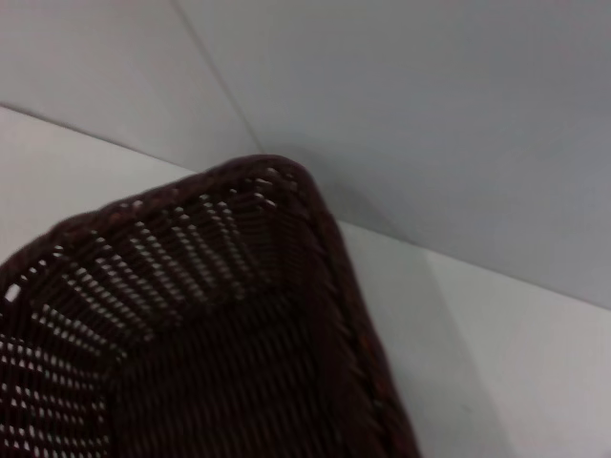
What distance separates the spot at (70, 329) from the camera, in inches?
15.8 inches, roughly.
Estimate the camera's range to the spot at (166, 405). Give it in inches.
The camera is 15.4 inches from the spot at (166, 405).
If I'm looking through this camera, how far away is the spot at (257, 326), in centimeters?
Somewhere near 40.5 centimeters.
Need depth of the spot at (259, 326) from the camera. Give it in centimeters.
Roughly 40.5 centimeters.
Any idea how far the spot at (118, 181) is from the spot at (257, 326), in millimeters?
I get 206 millimeters.
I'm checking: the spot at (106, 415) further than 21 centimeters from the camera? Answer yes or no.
Yes
